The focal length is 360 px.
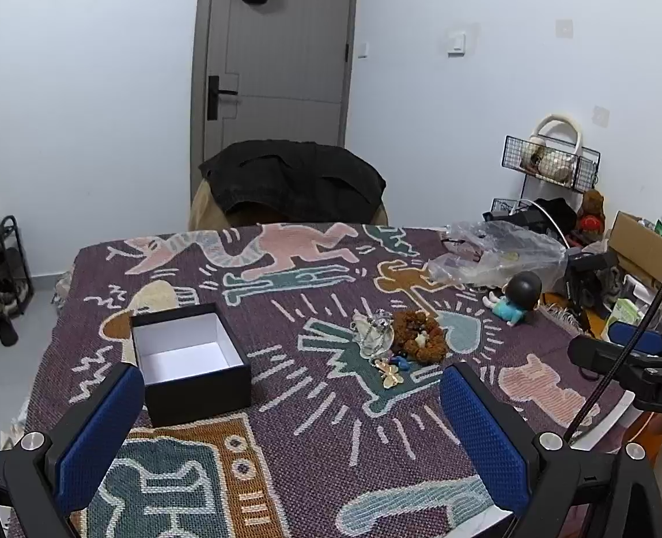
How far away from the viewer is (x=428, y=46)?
49.50 inches

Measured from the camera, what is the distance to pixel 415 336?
43.7 cm

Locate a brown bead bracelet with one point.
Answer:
(419, 341)

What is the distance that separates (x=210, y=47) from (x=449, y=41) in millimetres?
1130

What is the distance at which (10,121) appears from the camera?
1.097 m

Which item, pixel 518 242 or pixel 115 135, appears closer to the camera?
pixel 518 242

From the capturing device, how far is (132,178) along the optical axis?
1569 millimetres

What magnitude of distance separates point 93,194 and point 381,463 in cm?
183.8

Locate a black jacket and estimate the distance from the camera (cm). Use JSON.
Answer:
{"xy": [292, 178], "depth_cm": 89.4}

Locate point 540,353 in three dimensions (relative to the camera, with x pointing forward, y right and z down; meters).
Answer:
(0.460, 0.319, 0.128)

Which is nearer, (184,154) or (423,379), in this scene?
(423,379)

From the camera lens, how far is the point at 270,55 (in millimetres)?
1603

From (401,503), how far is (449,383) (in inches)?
8.60

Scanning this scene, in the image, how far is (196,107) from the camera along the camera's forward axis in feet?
5.132

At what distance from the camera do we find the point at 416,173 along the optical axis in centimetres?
149.8

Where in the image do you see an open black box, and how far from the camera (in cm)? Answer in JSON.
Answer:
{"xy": [188, 359], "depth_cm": 37.8}

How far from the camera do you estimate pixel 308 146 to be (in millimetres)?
955

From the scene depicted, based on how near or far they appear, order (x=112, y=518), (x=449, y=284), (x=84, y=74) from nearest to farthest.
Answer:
(x=112, y=518) < (x=449, y=284) < (x=84, y=74)

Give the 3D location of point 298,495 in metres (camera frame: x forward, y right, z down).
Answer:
(0.254, -0.022, 0.190)

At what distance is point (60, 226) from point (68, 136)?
48.9 cm
